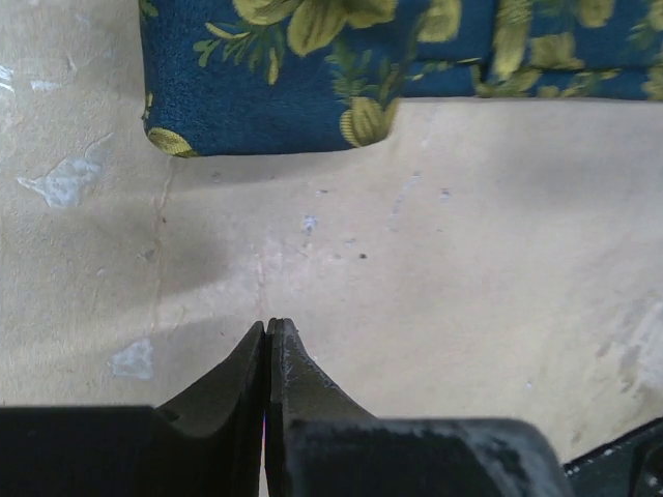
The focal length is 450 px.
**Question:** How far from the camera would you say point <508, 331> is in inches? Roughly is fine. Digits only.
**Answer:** 11

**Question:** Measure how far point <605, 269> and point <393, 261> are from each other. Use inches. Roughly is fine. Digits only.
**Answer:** 7

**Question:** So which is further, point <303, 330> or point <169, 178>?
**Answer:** point <303, 330>

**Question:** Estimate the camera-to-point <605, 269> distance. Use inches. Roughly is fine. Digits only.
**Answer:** 12

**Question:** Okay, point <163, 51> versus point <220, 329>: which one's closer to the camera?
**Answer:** point <163, 51>

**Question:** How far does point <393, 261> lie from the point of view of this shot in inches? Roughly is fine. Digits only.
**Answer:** 8

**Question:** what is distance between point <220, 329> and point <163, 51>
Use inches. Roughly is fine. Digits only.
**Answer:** 4

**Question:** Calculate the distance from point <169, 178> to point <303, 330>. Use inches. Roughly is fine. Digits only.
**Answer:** 3

